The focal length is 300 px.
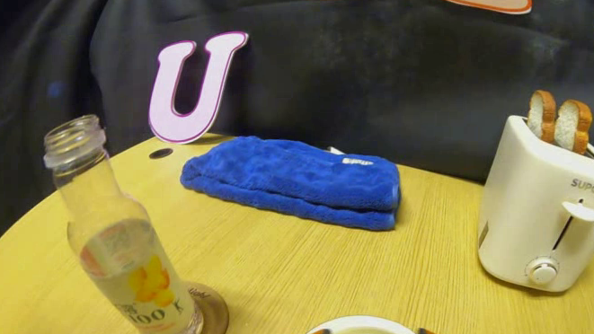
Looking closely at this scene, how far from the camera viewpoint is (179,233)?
12.67 inches

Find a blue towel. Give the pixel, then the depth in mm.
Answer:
[295,181], 340 mm

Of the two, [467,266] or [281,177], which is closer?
[467,266]

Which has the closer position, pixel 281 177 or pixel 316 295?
pixel 316 295

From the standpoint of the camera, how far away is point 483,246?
8.84 inches

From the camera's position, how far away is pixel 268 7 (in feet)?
1.591

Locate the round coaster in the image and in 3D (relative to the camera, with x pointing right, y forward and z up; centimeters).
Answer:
(216,319), at (-7.5, 19.8, -13.2)

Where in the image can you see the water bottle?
(119,241)

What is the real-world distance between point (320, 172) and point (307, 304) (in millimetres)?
183

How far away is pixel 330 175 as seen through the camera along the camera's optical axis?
0.346 metres

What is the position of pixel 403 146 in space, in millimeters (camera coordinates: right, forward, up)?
(180, 473, 43)

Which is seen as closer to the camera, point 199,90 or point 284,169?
point 284,169

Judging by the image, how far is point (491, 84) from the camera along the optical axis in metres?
0.346

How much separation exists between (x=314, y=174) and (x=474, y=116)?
0.271 meters

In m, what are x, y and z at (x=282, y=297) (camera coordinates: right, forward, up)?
(-0.018, 0.226, -0.125)

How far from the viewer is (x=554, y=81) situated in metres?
0.282

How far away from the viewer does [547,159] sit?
0.157m

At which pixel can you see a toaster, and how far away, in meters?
(548, 206), 0.159 meters

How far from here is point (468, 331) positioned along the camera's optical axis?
0.164 m

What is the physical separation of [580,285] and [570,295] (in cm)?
3.2

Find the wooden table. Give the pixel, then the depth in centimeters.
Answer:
(359, 259), 26.5 centimeters

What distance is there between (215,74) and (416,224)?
511 millimetres
